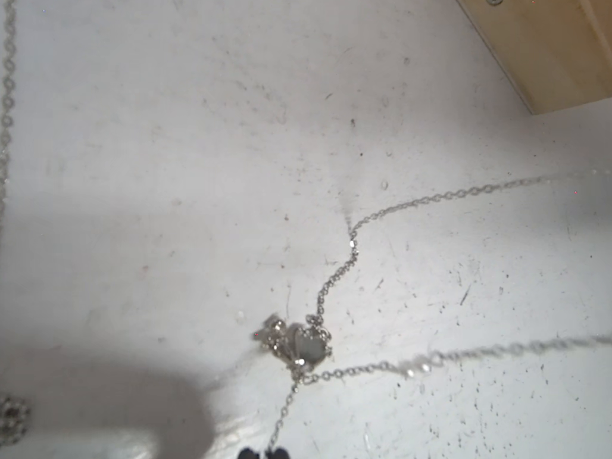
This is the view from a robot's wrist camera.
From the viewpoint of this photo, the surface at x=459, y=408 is 7.0 inches away.
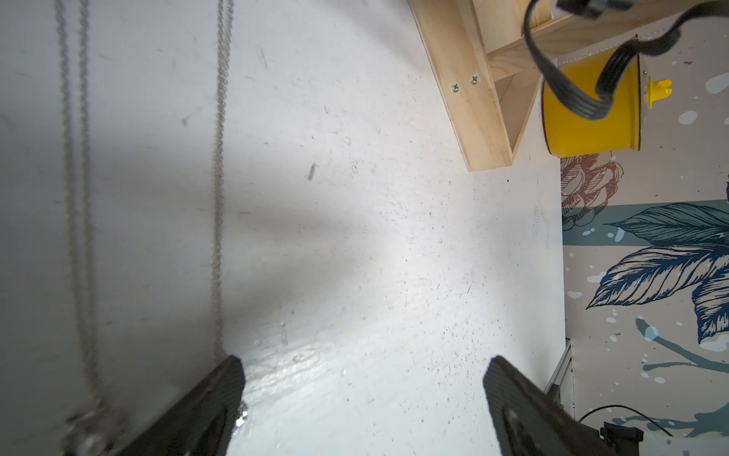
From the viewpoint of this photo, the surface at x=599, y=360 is 23.4 inches away.
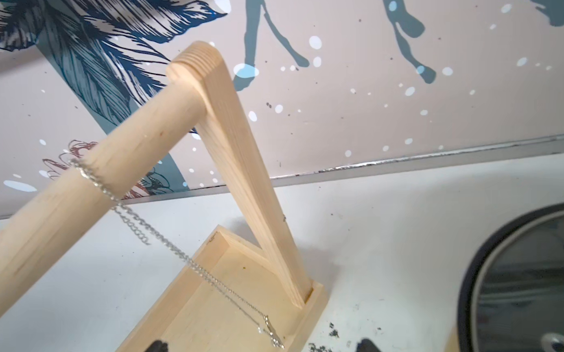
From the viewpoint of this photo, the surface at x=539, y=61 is 12.4 inches away.
